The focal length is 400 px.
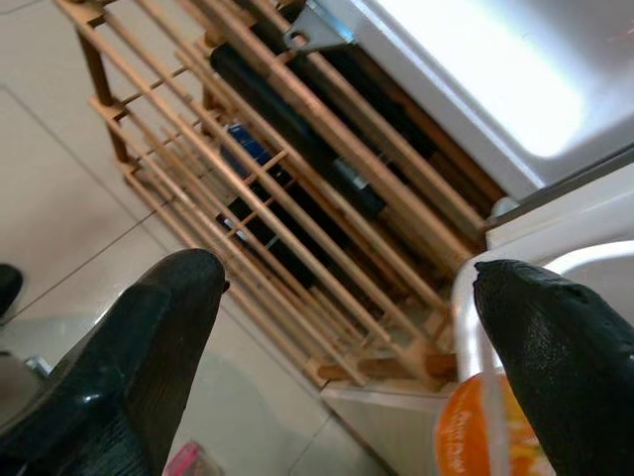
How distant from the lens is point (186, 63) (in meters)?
0.460

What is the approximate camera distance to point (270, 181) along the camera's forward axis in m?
0.428

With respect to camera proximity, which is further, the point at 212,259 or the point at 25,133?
the point at 25,133

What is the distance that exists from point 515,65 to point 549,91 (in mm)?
28

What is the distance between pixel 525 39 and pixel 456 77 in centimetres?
7.6

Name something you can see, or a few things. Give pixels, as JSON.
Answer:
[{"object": "orange-lidded tub", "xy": [463, 434]}]

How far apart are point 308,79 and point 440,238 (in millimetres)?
144

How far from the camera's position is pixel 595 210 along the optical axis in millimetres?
173

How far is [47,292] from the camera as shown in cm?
72.1

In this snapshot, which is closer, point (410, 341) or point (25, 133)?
point (410, 341)

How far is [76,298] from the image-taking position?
2.395ft

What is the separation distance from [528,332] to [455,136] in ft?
0.723

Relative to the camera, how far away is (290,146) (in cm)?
42.2

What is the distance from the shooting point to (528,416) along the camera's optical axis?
84 millimetres

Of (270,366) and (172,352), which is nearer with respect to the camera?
(172,352)

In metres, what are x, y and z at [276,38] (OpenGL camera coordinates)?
(-0.029, 0.141, -0.286)

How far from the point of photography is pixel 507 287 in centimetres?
8.8

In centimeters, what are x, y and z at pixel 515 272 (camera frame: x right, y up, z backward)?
(4.3, -0.8, -8.7)
